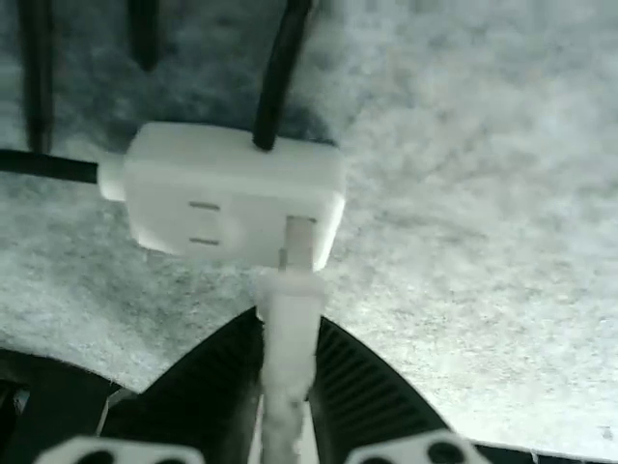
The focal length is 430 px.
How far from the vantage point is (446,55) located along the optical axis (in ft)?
0.283

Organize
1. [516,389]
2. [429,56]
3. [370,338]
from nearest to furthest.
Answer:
[429,56] → [370,338] → [516,389]

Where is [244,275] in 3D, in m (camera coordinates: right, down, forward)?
(-0.027, 0.015, 0.153)

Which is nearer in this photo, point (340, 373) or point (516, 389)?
point (340, 373)

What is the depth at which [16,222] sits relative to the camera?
0.134 metres

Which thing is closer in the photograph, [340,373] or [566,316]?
[340,373]

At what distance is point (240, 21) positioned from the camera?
0.083 metres

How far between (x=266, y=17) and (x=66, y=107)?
2.07 inches

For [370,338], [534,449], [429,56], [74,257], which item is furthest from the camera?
[534,449]

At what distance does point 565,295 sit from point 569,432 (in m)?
0.201

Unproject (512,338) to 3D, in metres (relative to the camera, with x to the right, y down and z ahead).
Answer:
(0.080, 0.044, 0.183)

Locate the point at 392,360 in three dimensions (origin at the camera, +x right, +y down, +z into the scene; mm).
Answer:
(34, 60, 206)

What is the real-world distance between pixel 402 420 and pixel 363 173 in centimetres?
5.8

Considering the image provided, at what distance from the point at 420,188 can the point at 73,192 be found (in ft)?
0.315

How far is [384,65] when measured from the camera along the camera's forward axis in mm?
88

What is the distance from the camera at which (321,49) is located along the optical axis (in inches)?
3.40

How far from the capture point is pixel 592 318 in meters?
0.166

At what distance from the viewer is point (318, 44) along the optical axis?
0.086 metres

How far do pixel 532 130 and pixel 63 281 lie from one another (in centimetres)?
16.1

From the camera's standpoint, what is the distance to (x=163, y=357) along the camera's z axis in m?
0.211

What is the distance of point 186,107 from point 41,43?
0.098 ft

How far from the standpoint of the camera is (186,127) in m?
0.100
